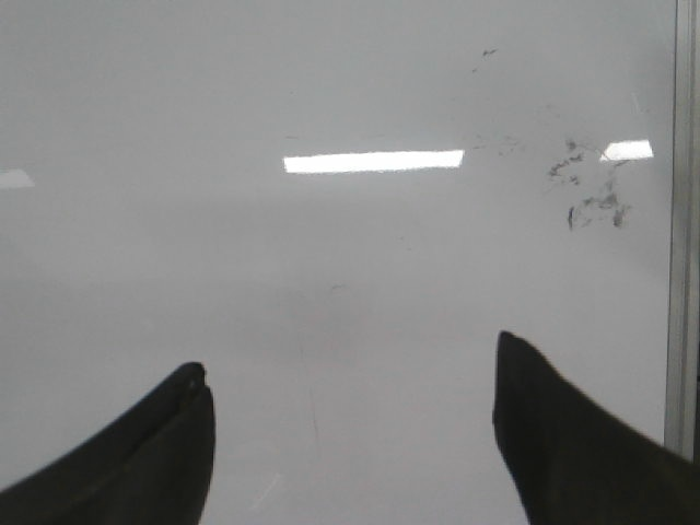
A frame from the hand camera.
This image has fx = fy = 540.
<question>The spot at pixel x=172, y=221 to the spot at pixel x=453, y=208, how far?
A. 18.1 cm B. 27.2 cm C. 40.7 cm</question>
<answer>A</answer>
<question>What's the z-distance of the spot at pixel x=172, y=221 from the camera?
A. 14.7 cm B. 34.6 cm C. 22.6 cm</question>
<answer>B</answer>
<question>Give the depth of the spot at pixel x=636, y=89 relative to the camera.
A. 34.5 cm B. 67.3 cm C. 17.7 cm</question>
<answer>A</answer>
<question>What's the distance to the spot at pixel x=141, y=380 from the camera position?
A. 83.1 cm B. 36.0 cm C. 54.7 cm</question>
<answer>B</answer>
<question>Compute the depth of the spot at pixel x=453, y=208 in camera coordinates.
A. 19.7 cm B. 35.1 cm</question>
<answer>B</answer>
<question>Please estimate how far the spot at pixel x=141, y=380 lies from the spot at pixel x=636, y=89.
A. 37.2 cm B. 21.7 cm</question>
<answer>A</answer>
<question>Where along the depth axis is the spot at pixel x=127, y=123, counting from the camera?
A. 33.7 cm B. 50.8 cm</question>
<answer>A</answer>
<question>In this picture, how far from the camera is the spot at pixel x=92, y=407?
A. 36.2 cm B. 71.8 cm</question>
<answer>A</answer>
